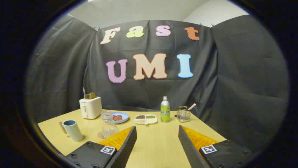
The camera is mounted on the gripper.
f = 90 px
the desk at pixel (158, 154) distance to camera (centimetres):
22
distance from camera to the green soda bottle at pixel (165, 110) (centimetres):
52
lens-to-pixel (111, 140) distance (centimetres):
9
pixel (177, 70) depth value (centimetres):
90
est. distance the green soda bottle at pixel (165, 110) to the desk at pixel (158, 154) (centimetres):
32
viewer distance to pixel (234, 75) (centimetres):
54
